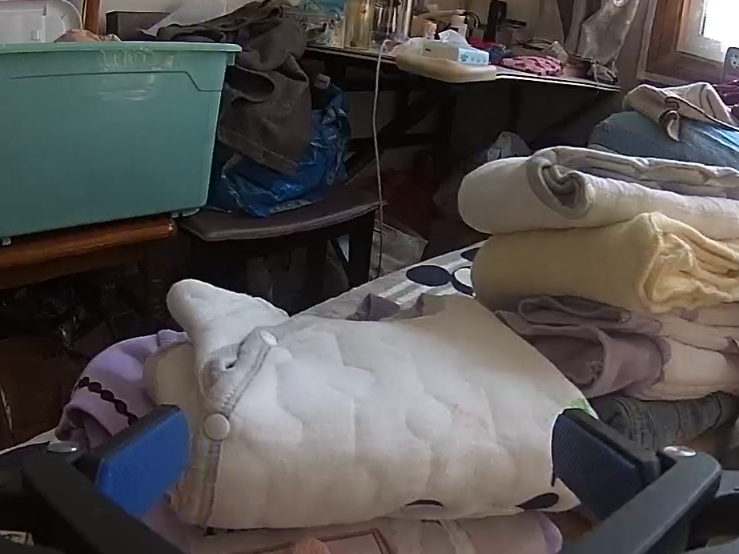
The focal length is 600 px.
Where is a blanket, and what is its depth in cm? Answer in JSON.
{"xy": [646, 264], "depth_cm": 28.3}
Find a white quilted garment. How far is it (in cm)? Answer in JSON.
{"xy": [317, 419], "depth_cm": 20.6}
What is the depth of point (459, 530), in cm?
23.4
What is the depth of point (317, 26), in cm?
127.5
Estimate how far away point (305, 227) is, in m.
1.107
